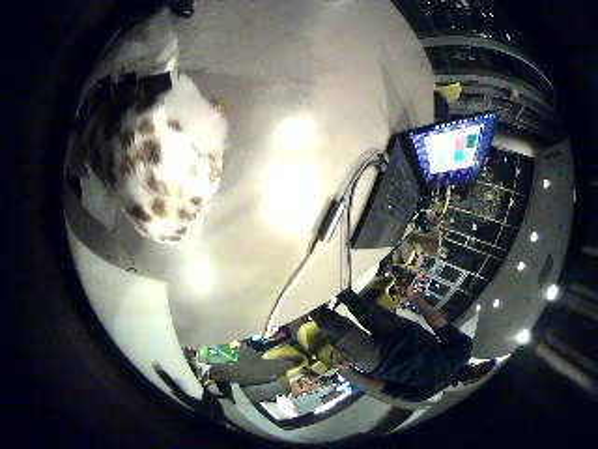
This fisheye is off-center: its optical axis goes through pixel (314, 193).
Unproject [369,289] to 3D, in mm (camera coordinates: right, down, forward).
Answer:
(908, 1765, 2042)

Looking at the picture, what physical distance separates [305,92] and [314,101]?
0.052 feet

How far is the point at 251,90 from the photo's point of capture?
106 mm

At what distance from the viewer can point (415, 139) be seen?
25.2cm

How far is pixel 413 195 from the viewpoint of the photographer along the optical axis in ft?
1.435

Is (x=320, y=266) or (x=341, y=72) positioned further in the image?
(x=320, y=266)

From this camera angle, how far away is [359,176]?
0.721ft

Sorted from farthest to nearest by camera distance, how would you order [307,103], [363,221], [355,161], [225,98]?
1. [363,221]
2. [355,161]
3. [307,103]
4. [225,98]

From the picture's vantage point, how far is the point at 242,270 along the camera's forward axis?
140 mm

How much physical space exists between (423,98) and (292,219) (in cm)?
63.8

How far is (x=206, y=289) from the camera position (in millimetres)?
113

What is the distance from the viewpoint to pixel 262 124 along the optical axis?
12.2 cm

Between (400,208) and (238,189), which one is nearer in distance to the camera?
(238,189)

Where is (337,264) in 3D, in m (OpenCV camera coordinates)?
(0.040, 0.153, 0.260)

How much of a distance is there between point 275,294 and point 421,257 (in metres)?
7.223

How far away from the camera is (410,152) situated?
0.301 metres

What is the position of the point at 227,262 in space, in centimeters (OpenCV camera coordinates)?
(-10.1, 8.3, 12.7)

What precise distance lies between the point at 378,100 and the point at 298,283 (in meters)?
0.354

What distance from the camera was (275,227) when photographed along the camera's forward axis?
0.157 meters

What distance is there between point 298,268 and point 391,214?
0.262 m

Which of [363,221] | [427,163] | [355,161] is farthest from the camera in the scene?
[427,163]

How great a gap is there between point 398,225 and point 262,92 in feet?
1.563

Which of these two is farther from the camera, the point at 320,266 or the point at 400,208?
the point at 400,208
